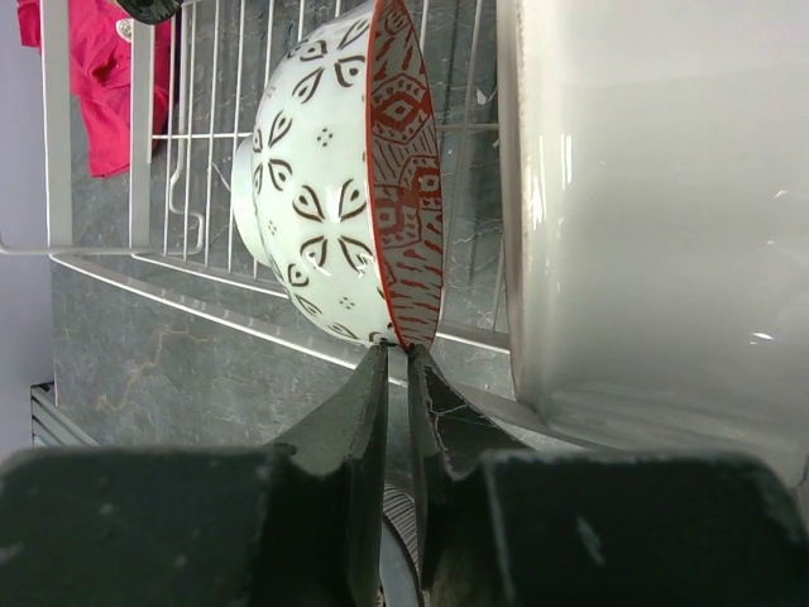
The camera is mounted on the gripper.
Compared with the fingertips, the patterned bowl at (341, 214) sits off to the side by 1.3 cm to the left.
The approach depth from the fingertips to the patterned bowl is about 1.2 cm.
